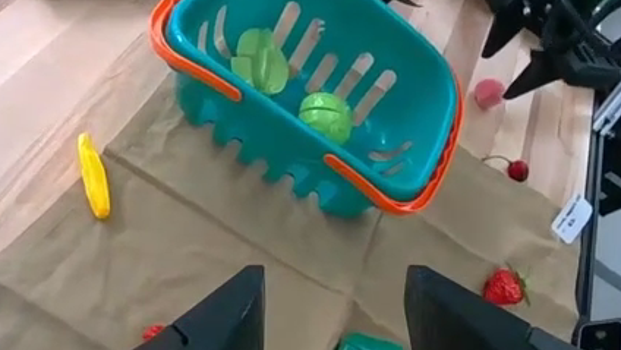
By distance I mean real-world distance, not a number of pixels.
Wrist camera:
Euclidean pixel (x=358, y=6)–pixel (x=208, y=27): 4.9 in
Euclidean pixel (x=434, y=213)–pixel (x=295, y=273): 6.4 in
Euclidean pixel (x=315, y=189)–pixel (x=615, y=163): 24.4 in
